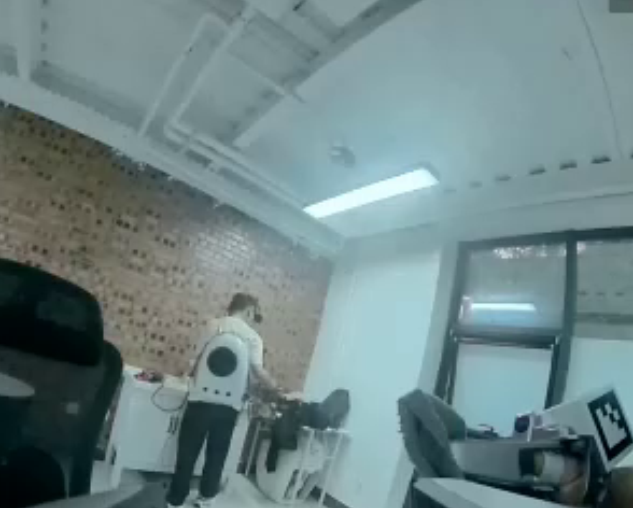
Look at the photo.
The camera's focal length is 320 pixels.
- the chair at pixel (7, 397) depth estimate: 45.2 cm
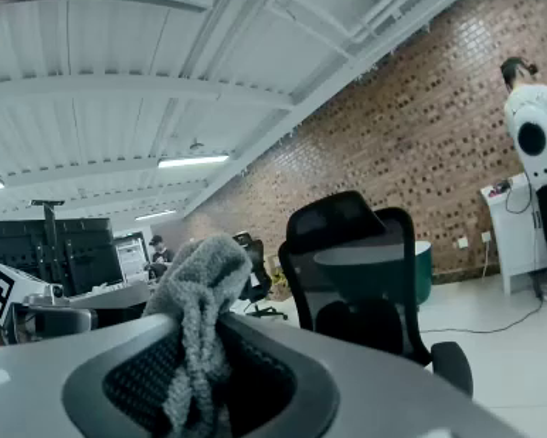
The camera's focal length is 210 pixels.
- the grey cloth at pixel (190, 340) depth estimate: 8.5 cm
